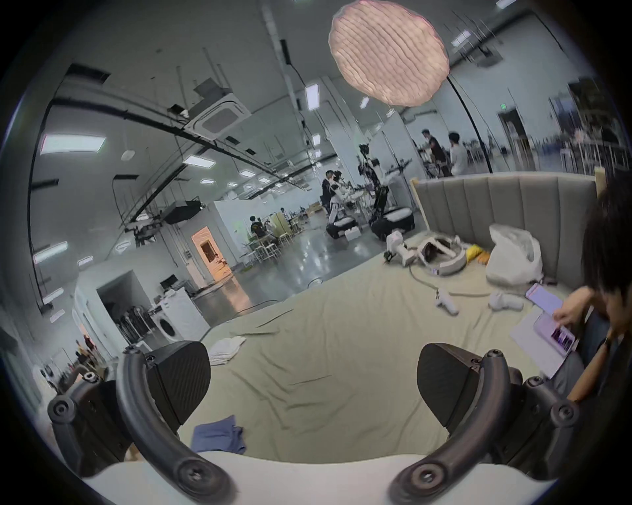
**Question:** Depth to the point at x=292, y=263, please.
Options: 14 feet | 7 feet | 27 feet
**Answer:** 14 feet

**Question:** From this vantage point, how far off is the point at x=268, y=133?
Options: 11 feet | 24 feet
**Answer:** 24 feet

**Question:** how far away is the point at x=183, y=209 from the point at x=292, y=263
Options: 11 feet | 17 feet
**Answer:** 17 feet

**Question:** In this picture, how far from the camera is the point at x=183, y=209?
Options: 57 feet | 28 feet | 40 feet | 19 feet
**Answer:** 19 feet

